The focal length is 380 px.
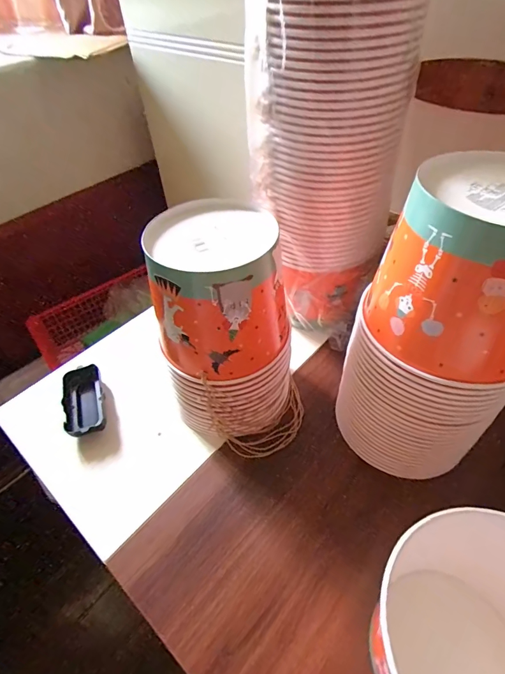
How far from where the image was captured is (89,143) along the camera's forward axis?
1104 millimetres

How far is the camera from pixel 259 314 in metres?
0.37

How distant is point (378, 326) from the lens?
1.120 feet

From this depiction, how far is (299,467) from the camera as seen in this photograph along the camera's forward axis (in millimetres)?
461

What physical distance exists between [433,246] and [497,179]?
0.10 m

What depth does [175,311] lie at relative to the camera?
357mm

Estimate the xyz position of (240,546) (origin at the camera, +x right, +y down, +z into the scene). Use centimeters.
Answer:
(-1.3, 22.5, 40.4)

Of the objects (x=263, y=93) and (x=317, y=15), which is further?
(x=263, y=93)

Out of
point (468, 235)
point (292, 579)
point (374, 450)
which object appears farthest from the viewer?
point (374, 450)

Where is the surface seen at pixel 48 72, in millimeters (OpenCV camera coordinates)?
(-431, -559, 794)

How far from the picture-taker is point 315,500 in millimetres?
434

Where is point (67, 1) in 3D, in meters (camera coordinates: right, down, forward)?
(-0.498, -0.904, 1.014)

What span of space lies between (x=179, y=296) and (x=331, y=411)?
27.8 centimetres

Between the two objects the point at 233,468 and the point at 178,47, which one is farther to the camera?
the point at 178,47

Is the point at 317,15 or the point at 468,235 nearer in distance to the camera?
the point at 468,235

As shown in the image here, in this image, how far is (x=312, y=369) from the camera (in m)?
0.56

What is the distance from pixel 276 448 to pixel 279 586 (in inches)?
5.89

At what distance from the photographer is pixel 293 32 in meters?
0.34

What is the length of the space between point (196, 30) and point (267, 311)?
3.181 feet

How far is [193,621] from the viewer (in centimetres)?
36.1

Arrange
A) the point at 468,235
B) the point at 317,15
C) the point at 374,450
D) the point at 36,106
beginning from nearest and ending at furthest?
the point at 468,235, the point at 317,15, the point at 374,450, the point at 36,106

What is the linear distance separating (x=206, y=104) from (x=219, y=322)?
98.0 centimetres

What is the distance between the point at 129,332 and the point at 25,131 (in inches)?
22.39
